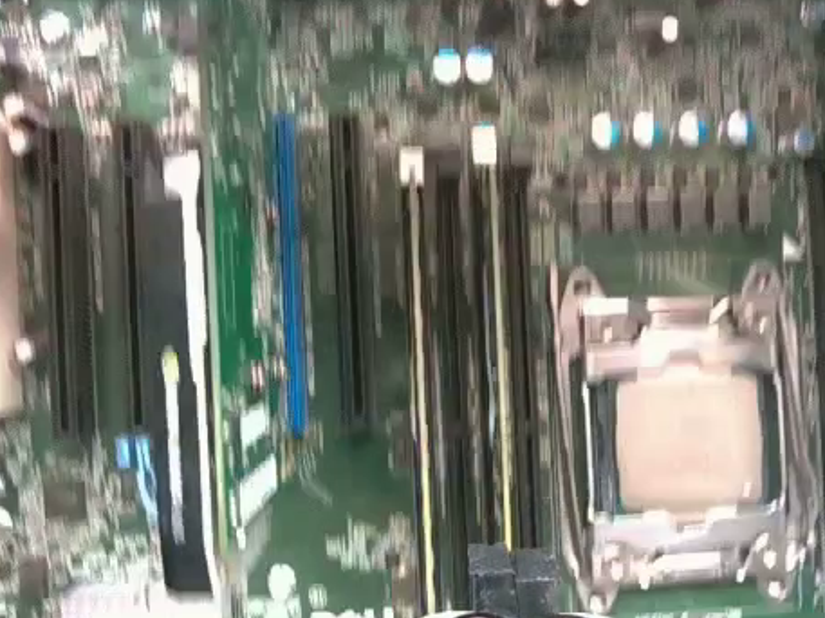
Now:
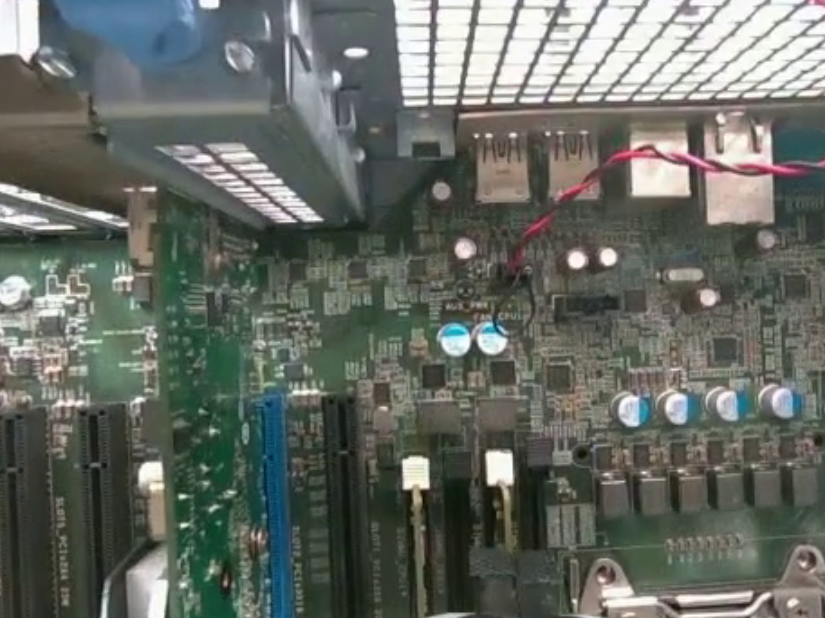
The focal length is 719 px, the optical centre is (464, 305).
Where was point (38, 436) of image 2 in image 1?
[77, 156]
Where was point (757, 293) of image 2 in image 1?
[715, 41]
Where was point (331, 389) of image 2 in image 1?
[337, 112]
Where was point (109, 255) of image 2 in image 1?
out of view
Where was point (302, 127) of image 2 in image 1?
out of view
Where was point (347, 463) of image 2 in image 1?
[351, 182]
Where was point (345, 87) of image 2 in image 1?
out of view
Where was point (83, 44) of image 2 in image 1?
out of view
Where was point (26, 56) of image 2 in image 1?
out of view
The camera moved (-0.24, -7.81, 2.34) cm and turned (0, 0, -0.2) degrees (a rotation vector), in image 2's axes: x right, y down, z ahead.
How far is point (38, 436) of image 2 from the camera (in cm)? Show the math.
Same point in image 1: (77, 156)
Lens distortion: small
With the camera's turn undone = (77, 156) rotated by (0, 0, 0.2) degrees = (78, 155)
Parallax in y = 155 − 436 = -281 px
Pixels from centre = 155 − 305 = -150 px
Depth = (focal length × move down − pixels from centre × move ahead) ÷ parallax = (719 × (-7.81) − (-150) × 2.34) ÷ (-281) = (-5615.39 − (-351)) ÷ (-281) = -5264.39 ÷ (-281) = 18.7 cm
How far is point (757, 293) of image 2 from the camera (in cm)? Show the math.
Same point in image 1: (715, 41)
Lens distortion: small
With the camera's turn undone = (715, 41) rotated by (0, 0, 0.2) degrees = (716, 42)
Parallax in y = 42 − 293 = -251 px
Pixels from centre = 42 − 305 = -263 px
Depth = (focal length × move down − pixels from centre × move ahead) ÷ parallax = (719 × (-7.81) − (-263) × 2.34) ÷ (-251) = (-5615.39 − (-615.42)) ÷ (-251) = -4999.97 ÷ (-251) = 19.9 cm
